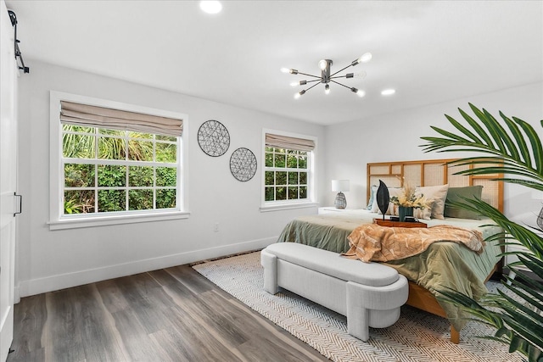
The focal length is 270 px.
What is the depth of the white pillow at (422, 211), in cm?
334.4
